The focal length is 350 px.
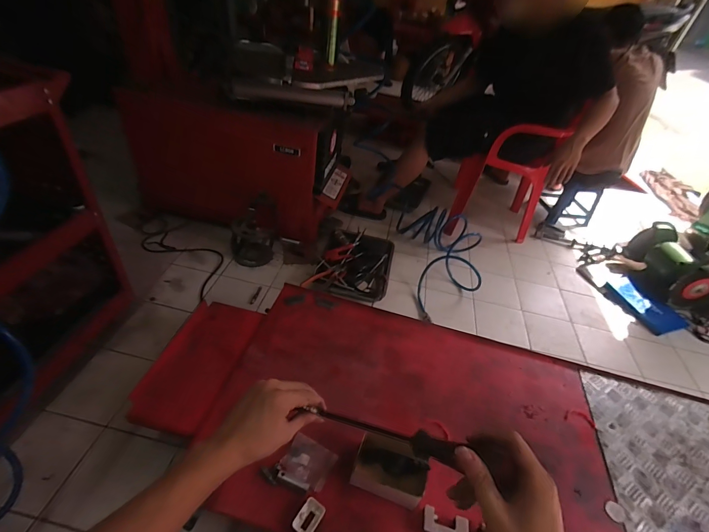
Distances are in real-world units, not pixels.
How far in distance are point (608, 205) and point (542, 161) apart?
0.897 metres

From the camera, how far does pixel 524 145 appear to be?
1.500 metres

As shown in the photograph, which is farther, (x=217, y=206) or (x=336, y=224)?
(x=217, y=206)

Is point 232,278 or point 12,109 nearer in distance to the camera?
point 12,109

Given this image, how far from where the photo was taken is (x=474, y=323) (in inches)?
51.81

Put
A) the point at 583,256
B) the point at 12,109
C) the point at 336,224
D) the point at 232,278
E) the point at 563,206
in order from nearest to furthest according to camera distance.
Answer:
the point at 12,109 < the point at 232,278 < the point at 336,224 < the point at 583,256 < the point at 563,206

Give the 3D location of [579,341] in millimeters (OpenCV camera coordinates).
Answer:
(864, 290, 1332)

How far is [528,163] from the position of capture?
156.6cm

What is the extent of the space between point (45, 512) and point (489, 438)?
0.910 metres

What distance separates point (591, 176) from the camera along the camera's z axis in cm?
179.7

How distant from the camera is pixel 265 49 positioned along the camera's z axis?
1.131m

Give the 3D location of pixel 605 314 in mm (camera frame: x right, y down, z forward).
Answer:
(1036, 200, 1436)

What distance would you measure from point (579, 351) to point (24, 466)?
1.643 metres

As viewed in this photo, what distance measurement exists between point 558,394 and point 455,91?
144.1 cm

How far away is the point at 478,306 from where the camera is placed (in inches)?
54.65

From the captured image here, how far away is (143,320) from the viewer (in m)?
1.180

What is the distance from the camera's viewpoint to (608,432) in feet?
2.815

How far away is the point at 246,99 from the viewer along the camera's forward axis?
3.888ft

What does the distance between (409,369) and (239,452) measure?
2.023ft

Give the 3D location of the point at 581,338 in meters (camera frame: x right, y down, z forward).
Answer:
(0.880, 0.279, 1.345)

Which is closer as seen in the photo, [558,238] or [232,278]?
[232,278]

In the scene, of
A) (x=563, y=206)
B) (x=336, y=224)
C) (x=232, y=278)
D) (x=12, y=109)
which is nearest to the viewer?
(x=12, y=109)

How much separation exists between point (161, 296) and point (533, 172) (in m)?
1.626
